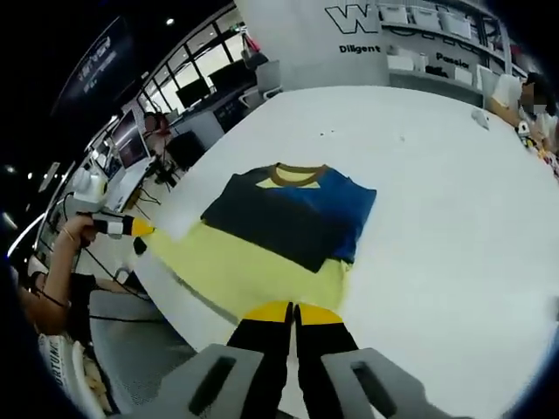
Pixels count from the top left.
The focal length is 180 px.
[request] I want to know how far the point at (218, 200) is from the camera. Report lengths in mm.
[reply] Estimated at 417 mm.
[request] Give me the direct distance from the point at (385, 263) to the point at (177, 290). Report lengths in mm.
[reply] About 387 mm apart.
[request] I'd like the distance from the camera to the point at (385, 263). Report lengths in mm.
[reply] It's about 234 mm away.
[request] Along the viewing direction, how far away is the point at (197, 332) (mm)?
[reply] It's 244 mm away.
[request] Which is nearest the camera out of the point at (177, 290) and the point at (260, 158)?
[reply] The point at (177, 290), by the look of it.
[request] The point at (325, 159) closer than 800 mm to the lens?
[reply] Yes
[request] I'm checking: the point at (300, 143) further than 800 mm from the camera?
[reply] No
